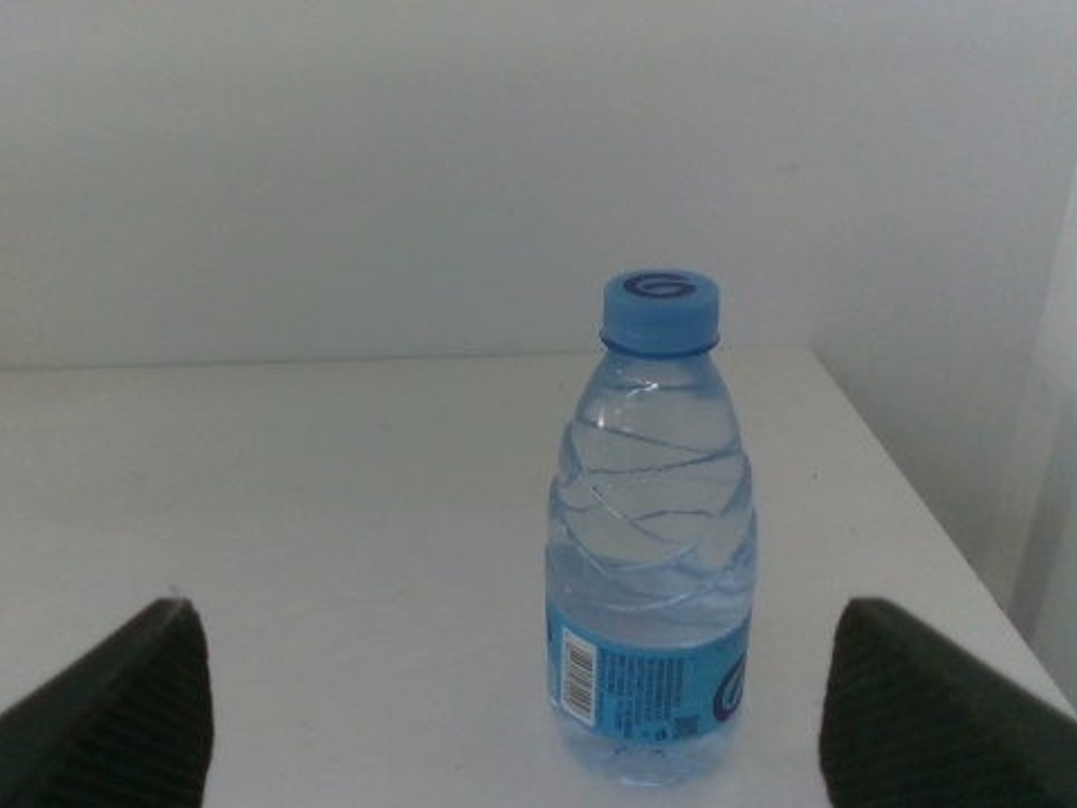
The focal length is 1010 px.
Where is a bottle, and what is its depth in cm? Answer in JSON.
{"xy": [651, 551], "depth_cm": 28.1}
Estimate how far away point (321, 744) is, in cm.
34.9
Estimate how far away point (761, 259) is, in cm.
61.3
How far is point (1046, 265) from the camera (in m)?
0.609
